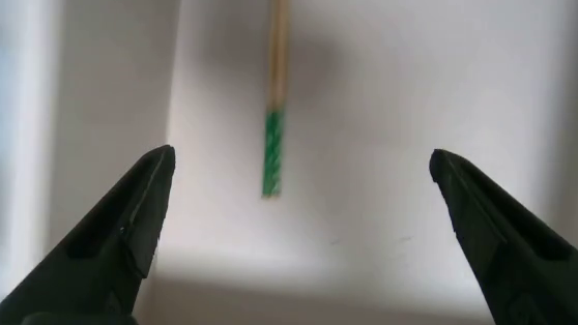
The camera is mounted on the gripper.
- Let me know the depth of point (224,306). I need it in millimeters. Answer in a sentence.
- It's roughly 288 millimetres from the lens.
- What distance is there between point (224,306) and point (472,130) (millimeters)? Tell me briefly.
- Best guess: 245 millimetres.
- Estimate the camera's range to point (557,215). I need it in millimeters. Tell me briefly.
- 255 millimetres or so.
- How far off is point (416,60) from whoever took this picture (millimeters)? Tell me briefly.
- Roughly 249 millimetres.
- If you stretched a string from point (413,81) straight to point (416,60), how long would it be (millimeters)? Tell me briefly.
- Estimated: 15 millimetres.
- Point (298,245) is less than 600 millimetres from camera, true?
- Yes.
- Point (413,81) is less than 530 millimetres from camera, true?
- Yes.
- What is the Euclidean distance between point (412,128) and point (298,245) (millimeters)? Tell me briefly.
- Looks like 129 millimetres.
